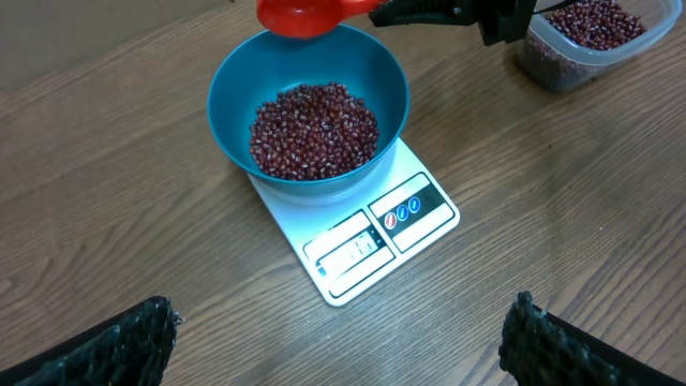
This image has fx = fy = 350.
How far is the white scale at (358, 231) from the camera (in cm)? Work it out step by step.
Physical size ≈ 15.1 cm
Edges: (292, 244), (421, 163)
Apparent size = √((421 - 292)² + (244 - 163)²) = 152 px
Distance = focal length × physical size / apparent size = 350 × 15.1 / 152 = 34.8 cm
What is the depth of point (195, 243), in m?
0.344
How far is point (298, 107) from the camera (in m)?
0.348
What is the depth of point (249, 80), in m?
0.332
